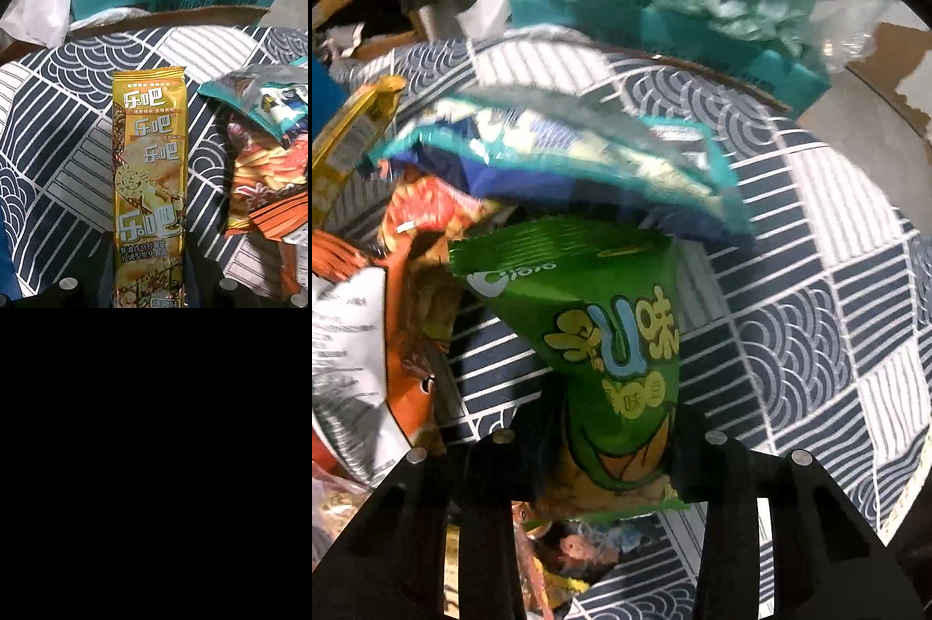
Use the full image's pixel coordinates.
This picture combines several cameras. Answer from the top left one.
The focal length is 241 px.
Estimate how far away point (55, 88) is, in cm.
17.4
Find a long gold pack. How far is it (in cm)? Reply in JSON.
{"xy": [148, 210], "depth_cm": 11.0}
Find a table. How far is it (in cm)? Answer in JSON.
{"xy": [54, 132], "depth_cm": 16.9}
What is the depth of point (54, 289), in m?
0.07
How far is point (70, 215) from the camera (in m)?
0.16
